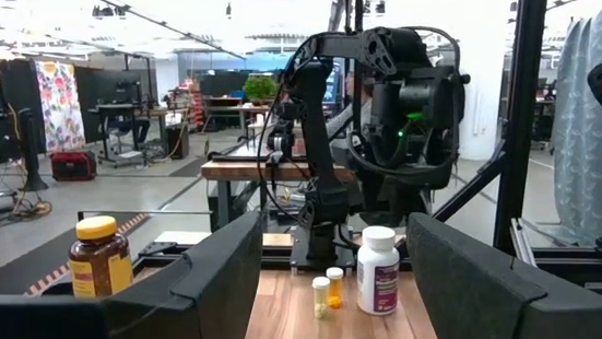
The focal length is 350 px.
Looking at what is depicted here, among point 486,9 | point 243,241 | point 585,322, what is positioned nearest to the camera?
point 585,322

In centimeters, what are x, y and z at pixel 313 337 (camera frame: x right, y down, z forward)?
(1.7, 24.2, 50.8)

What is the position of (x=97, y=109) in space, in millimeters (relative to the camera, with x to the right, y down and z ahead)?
(-2773, -813, 4855)

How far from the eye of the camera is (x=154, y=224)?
298.5 cm

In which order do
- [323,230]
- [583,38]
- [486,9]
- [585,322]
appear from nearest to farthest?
1. [585,322]
2. [323,230]
3. [583,38]
4. [486,9]

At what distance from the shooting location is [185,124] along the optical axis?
5157 mm

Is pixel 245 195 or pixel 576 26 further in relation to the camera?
pixel 576 26

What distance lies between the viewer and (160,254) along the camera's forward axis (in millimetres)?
734

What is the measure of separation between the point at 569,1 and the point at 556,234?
245.5cm

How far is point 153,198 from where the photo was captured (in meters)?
3.61

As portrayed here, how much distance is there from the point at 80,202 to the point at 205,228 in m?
1.59

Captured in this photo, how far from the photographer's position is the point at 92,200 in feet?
11.76

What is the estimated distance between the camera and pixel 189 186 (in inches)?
157.45

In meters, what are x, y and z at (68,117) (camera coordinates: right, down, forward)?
(-3.138, -0.700, 4.798)

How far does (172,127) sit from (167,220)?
2.45 meters

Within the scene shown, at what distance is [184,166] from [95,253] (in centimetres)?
467.4

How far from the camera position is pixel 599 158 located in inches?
83.06

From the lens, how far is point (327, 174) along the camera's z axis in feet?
2.13

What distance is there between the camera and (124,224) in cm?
296.4

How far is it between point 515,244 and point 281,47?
4810mm

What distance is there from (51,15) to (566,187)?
6187 mm

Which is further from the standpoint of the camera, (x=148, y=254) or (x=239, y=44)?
(x=239, y=44)

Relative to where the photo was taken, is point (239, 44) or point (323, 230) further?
point (239, 44)
